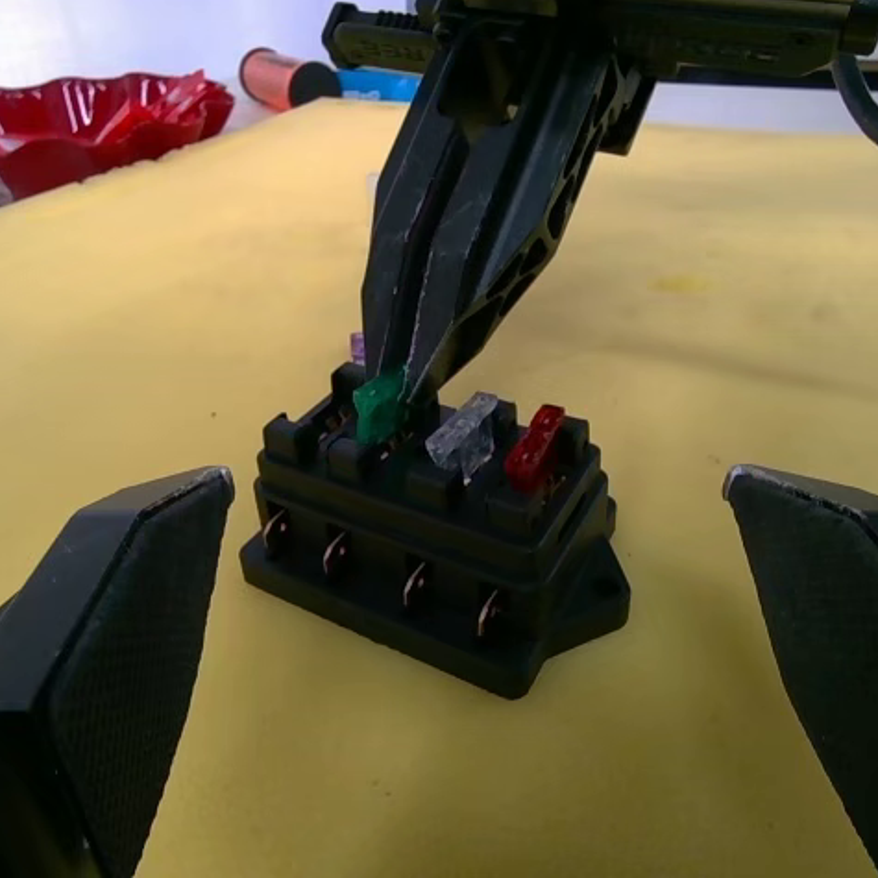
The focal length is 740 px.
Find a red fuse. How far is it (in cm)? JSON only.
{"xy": [531, 461], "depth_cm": 12.4}
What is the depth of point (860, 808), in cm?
7.3
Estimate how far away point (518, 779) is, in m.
0.113
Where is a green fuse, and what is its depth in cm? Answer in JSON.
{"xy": [379, 398], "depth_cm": 13.9}
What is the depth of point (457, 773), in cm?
11.4
